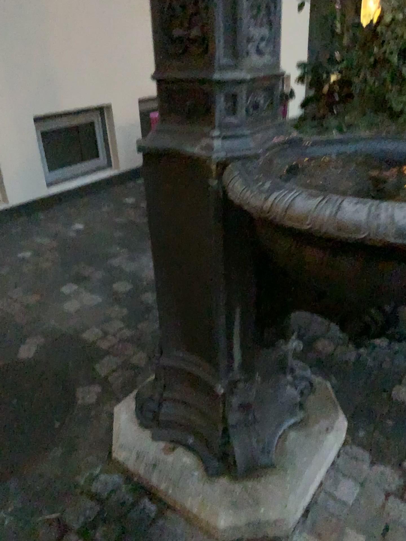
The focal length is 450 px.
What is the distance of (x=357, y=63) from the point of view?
2.58 m

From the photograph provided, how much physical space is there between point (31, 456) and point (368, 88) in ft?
8.03

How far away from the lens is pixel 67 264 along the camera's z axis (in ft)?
8.82

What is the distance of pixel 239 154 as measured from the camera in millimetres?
973

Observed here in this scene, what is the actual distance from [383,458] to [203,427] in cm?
65

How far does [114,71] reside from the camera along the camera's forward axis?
12.2ft

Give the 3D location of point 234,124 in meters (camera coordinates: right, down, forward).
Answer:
(0.07, -0.32, 1.02)

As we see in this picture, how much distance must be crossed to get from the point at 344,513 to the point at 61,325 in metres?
1.44

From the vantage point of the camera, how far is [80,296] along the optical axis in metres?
2.34

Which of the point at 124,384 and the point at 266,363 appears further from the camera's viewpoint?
the point at 124,384

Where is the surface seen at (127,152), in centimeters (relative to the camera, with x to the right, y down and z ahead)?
(-69, -104, 414)

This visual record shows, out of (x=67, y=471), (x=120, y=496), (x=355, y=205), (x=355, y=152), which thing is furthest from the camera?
(x=67, y=471)

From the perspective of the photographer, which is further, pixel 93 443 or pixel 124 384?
pixel 124 384

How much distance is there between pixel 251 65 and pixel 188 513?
120cm

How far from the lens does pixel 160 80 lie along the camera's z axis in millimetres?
1055

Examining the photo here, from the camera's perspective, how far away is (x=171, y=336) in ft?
4.34

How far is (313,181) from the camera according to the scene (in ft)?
3.69

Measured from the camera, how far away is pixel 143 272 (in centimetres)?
251

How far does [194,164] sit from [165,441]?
2.92 feet

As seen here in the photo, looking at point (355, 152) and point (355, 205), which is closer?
point (355, 205)

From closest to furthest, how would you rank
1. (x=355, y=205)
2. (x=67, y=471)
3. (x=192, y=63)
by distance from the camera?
(x=355, y=205) → (x=192, y=63) → (x=67, y=471)

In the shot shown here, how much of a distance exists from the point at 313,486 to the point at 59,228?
237 centimetres

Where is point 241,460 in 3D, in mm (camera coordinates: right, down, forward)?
(113, 570, 1301)
